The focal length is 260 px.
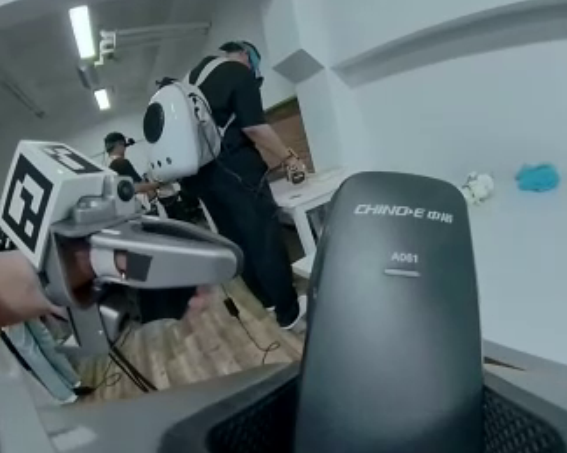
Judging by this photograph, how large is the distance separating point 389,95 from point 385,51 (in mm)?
265

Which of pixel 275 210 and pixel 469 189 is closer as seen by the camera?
pixel 469 189

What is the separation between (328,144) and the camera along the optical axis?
1863 mm

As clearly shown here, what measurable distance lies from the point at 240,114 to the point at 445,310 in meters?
1.340

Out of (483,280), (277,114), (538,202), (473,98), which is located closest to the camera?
(483,280)

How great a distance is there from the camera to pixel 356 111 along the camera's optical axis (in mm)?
1732

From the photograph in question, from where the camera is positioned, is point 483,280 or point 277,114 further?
point 277,114

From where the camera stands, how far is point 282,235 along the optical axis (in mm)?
1523

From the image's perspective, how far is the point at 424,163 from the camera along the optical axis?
54.41 inches

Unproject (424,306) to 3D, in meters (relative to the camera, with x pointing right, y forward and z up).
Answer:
(0.045, 0.076, -0.027)

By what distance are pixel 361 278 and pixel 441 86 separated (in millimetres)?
1501

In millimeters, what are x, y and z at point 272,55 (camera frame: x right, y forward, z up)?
(-153, 1805, 1217)

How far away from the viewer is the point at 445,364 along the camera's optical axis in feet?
0.215

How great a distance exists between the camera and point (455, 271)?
8.0 centimetres

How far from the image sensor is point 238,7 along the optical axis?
2.411 m

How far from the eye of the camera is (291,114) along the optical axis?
98.58 inches

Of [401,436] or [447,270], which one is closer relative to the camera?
[401,436]

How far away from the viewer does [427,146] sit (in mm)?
1327

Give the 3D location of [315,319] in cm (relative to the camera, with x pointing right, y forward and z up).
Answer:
(0.9, 8.4, -3.0)

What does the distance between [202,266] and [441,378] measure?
6.64 inches

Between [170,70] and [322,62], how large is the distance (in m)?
4.118

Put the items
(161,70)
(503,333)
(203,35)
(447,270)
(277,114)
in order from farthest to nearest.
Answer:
(161,70), (203,35), (277,114), (503,333), (447,270)
